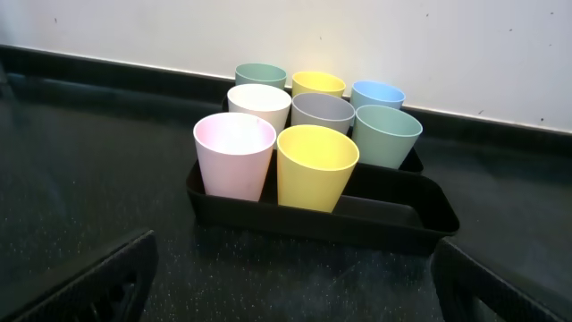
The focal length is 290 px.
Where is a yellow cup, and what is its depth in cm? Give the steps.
Pixel: (318, 152)
Opposite edges: (309, 209), (321, 126)
Size in the image = √((321 − 309)² + (209 − 126)²) = 84 px
Actual size ≈ 8.3 cm
Distance from the camera = focal length × actual size ÷ size in the image = 290 × 8.3 ÷ 84 = 28.7 cm
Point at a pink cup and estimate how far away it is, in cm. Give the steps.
Pixel: (235, 135)
Opposite edges: (225, 196), (237, 112)
Size in the image = √((237 − 225)² + (196 − 112)²) = 85 px
Actual size ≈ 8.4 cm
Distance from the camera = focal length × actual size ÷ size in the image = 290 × 8.4 ÷ 85 = 28.7 cm
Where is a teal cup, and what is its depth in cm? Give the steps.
Pixel: (386, 141)
Opposite edges: (353, 130), (415, 142)
Size in the image = √((415 − 353)² + (142 − 130)²) = 63 px
Actual size ≈ 6.8 cm
Distance from the camera = focal length × actual size ÷ size in the image = 290 × 6.8 ÷ 63 = 31.3 cm
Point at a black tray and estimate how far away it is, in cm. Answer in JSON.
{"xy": [391, 215], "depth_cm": 33.2}
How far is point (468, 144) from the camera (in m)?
0.480
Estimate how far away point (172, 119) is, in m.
0.455
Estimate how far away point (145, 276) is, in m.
0.091
